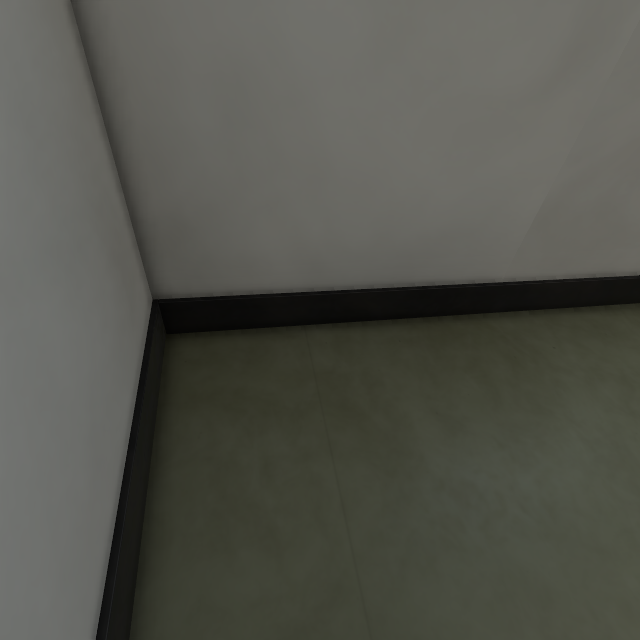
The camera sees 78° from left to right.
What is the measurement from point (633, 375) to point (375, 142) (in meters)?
0.797

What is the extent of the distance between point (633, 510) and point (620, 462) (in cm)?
9.1

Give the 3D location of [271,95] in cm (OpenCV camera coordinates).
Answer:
(-7.1, -33.1, 58.3)

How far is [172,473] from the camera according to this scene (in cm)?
65.5

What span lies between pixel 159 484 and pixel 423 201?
68.4 cm

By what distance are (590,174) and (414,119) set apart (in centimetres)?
40.8

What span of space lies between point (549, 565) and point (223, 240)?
2.494 feet

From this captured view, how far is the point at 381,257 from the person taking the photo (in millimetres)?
838

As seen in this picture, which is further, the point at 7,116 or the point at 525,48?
the point at 525,48

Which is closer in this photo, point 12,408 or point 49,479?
point 12,408

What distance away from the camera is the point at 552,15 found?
57.6 cm

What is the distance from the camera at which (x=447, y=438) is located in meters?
0.748

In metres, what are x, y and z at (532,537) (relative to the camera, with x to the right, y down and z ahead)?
(0.341, 0.349, 0.635)

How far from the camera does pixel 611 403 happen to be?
0.845 m

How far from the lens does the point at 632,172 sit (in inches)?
31.48

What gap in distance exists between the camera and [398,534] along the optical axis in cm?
62.0

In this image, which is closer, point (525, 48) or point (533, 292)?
point (525, 48)

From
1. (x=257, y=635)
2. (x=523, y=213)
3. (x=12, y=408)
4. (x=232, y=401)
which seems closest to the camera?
(x=12, y=408)

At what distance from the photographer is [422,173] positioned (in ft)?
2.352

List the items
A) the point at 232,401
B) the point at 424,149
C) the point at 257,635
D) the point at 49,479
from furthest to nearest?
the point at 232,401, the point at 424,149, the point at 257,635, the point at 49,479

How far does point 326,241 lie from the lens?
78.4cm

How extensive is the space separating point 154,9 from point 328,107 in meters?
0.255

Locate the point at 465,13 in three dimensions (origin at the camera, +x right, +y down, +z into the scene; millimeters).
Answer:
(204, -429, 554)
